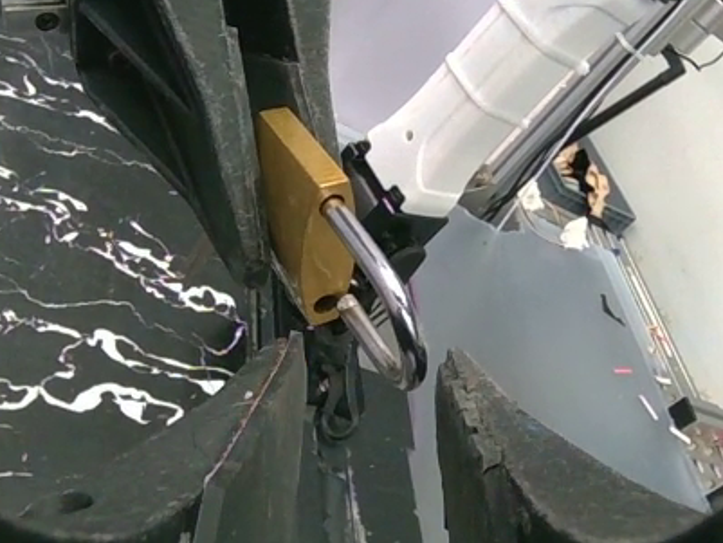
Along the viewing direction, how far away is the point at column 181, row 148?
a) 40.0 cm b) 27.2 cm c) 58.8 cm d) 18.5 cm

d)

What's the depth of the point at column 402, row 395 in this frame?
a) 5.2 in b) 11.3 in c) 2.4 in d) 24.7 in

d)

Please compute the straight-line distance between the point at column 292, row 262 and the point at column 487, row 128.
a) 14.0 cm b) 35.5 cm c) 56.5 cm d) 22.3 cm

b)

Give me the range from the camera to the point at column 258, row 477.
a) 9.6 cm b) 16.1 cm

a)

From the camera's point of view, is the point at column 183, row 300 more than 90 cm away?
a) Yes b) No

b)

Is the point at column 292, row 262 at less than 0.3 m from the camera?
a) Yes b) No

a)

